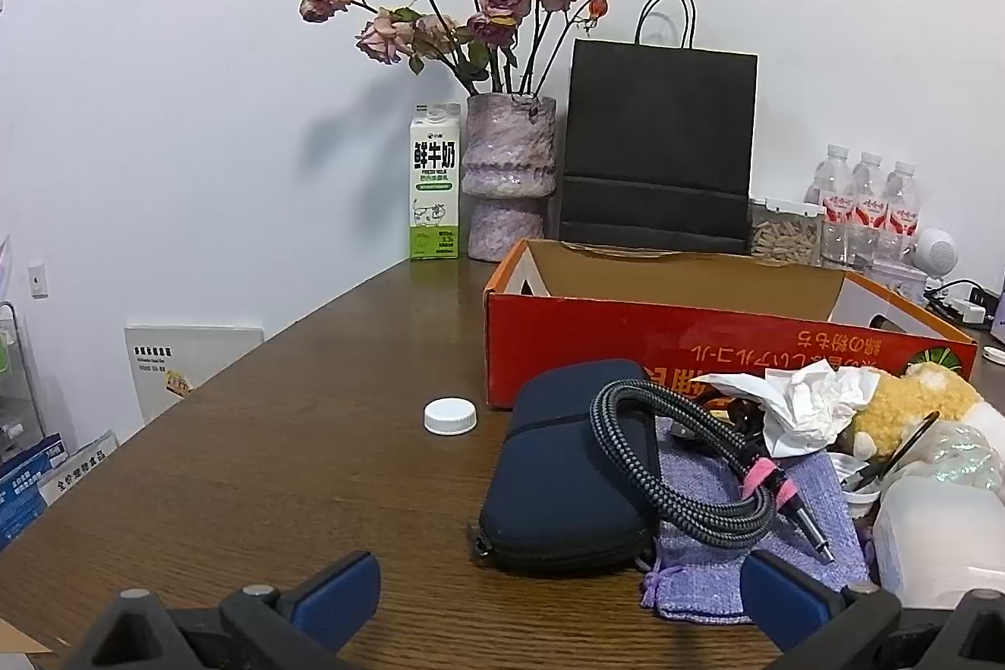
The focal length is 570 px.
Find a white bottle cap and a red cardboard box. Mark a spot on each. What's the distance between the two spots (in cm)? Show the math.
White bottle cap: at (449, 416), depth ≈ 31.6 cm
Red cardboard box: at (689, 316), depth ≈ 30.8 cm
Offset in the image plane ≈ 14.5 cm
Depth offset = 31.6 − 30.8 = 0.8 cm
Straight-line distance = √(offset in the image plane² + depth offset²) = √(14.5² + 0.8²) = 14.5 cm
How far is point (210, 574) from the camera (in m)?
0.197
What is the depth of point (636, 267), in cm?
52.3
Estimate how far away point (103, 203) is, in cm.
90.3
